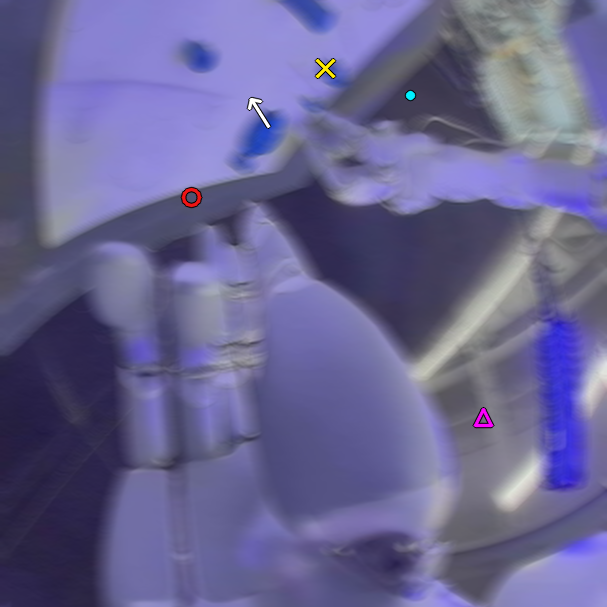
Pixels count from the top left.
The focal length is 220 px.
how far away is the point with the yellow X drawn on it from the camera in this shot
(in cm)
21.9 cm
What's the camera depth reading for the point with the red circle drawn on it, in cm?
26.5 cm
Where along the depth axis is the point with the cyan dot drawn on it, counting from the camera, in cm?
57.5 cm
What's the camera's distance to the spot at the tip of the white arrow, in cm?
19.2 cm
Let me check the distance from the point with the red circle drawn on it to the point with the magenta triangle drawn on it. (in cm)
294.1 cm
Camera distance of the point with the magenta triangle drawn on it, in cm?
188.8 cm
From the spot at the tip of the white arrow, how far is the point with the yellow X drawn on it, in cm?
11.0 cm
